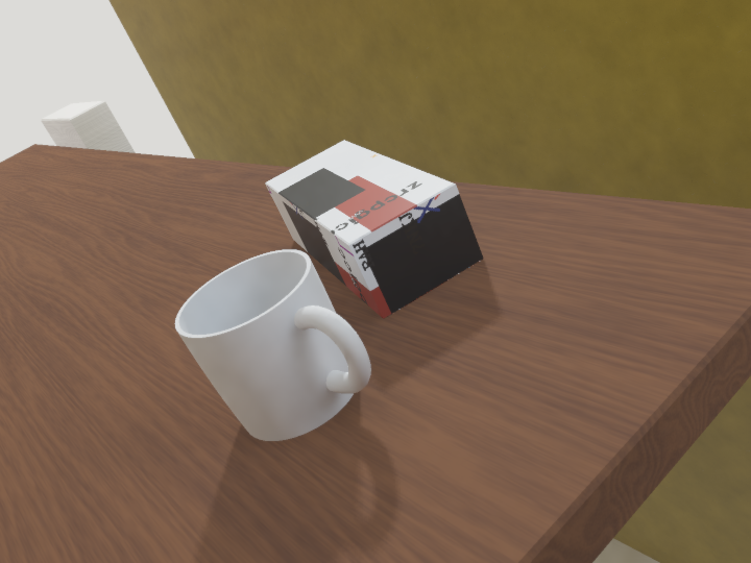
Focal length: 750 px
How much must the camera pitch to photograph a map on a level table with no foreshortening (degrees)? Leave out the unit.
64
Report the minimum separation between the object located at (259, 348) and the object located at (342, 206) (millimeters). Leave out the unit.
30
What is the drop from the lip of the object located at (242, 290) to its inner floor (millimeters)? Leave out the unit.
62
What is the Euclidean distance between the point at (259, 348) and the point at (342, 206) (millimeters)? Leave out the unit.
138
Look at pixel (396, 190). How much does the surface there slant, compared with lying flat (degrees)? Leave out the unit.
0
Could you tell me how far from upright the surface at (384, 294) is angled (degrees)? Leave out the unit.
0
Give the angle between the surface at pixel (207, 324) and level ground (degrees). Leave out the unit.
89
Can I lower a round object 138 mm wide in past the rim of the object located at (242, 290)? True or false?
False
